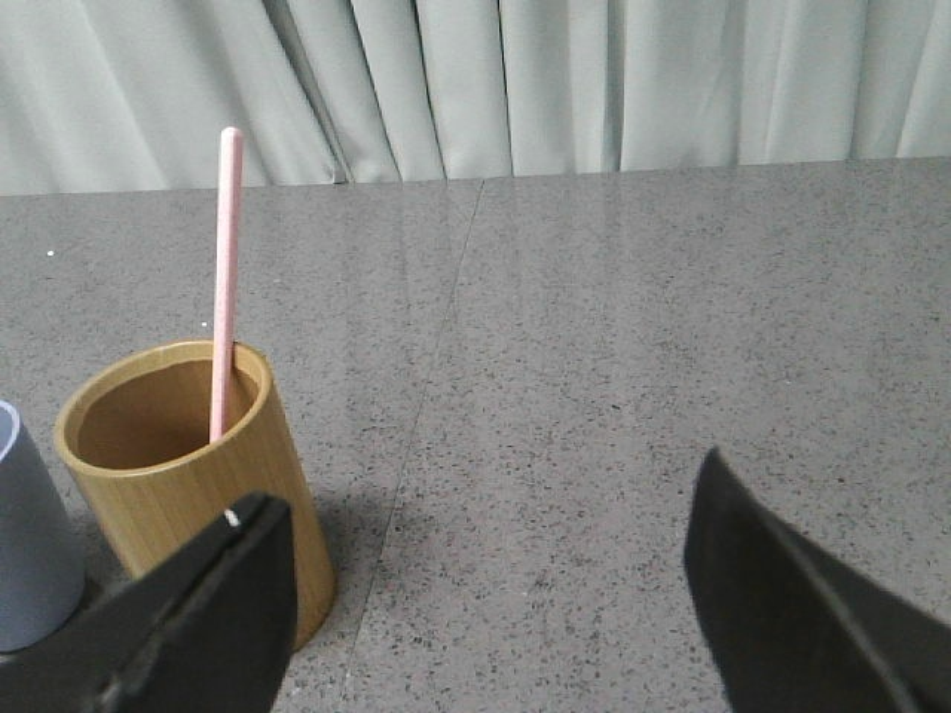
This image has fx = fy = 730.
Determine whether the gripper is lined up with the cup at (150, 474) to a tolerance of 0.05 m. Yes or no?
no

how far forward must the claw go to be level with the cup at (150, 474)
Roughly is fine.
0.13 m

